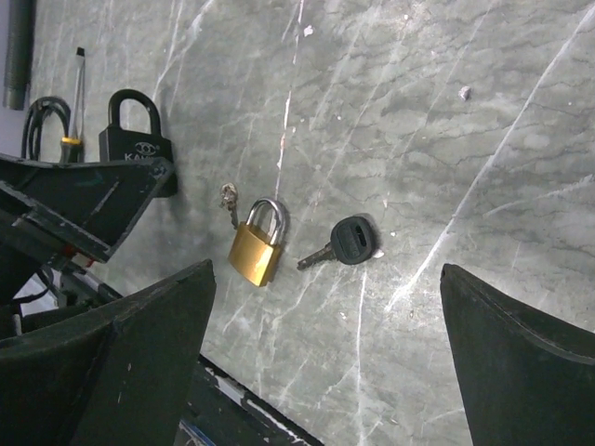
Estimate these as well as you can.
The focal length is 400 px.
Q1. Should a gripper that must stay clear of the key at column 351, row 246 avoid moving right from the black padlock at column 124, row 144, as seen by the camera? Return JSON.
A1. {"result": "yes"}

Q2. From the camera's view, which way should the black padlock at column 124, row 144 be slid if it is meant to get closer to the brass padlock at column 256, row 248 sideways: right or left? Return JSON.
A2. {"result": "right"}

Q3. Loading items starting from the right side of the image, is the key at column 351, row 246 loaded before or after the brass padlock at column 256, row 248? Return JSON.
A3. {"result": "before"}

